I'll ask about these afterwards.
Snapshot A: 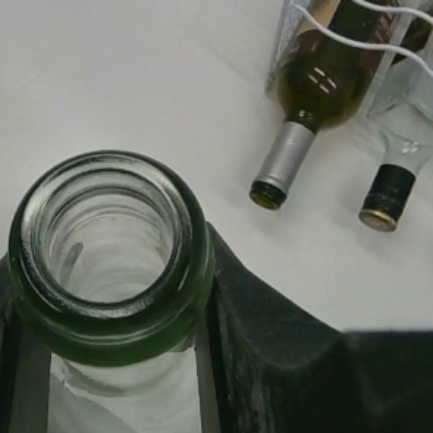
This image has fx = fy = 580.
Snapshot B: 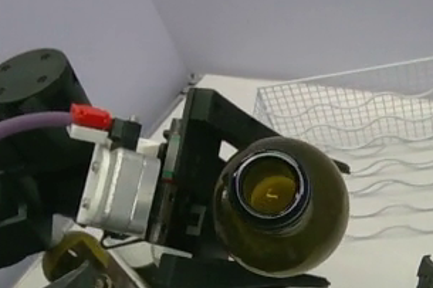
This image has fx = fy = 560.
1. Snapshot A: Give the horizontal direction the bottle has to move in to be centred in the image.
left
